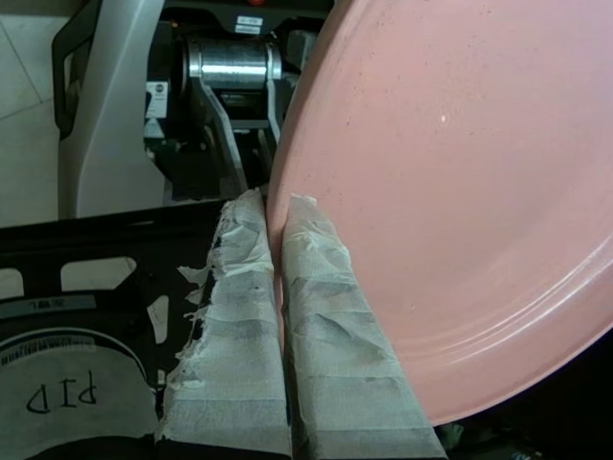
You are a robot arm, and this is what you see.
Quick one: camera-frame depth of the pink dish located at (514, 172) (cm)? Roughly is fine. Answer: 21
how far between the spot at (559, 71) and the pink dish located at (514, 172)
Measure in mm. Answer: 36
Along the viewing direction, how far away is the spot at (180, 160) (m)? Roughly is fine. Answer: 0.94
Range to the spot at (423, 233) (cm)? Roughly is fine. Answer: 20
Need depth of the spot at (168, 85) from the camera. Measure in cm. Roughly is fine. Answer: 86
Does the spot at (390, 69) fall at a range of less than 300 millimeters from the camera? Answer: Yes
